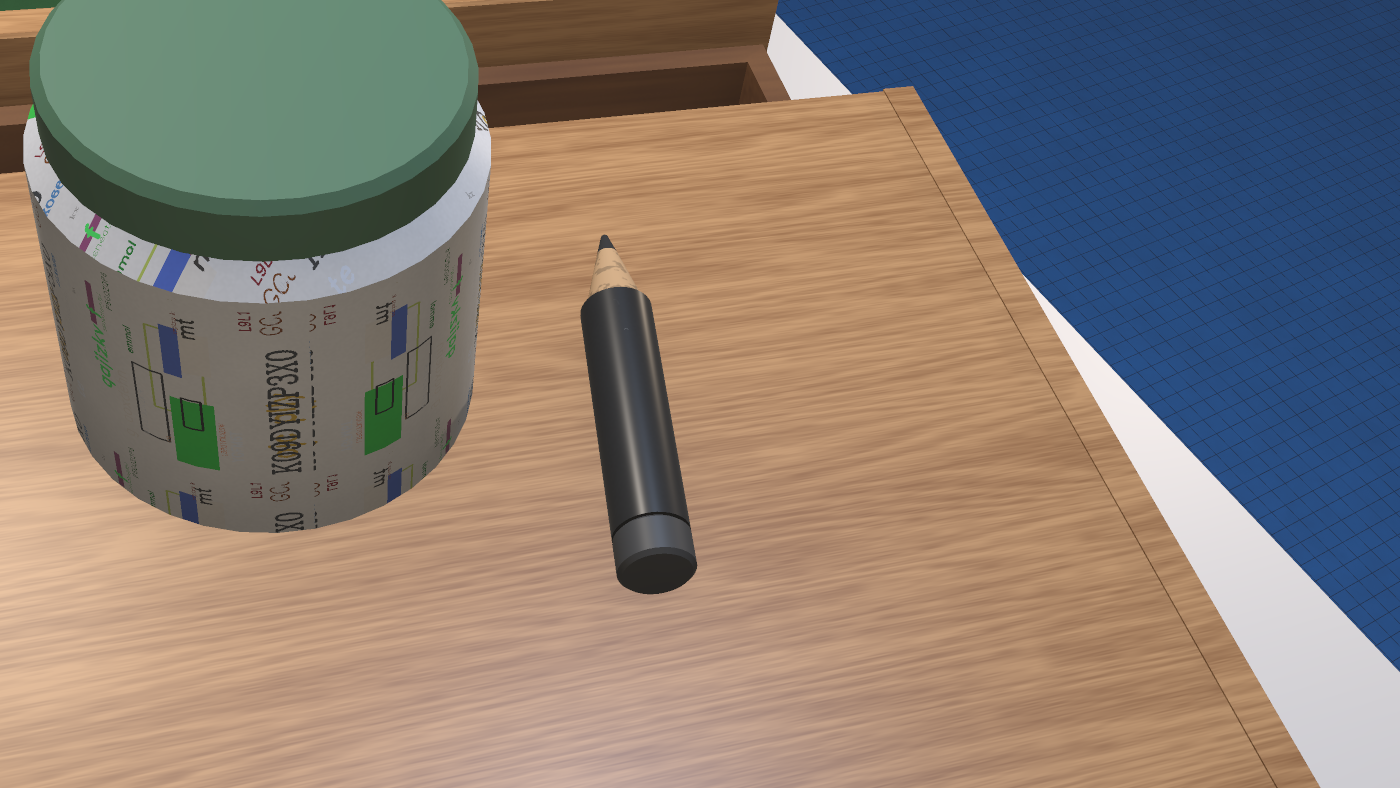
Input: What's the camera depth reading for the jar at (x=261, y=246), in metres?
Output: approx. 0.298 metres
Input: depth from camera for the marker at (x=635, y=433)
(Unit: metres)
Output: approx. 0.375 metres
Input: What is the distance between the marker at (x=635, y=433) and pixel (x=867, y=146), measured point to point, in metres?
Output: approx. 0.142 metres
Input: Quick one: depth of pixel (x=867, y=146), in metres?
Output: approx. 0.476 metres
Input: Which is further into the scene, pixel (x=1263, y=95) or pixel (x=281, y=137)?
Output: pixel (x=1263, y=95)
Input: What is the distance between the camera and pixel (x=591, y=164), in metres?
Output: approx. 0.454 metres
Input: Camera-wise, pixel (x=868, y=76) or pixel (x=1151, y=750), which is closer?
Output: pixel (x=1151, y=750)
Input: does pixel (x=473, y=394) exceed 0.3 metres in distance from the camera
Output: yes
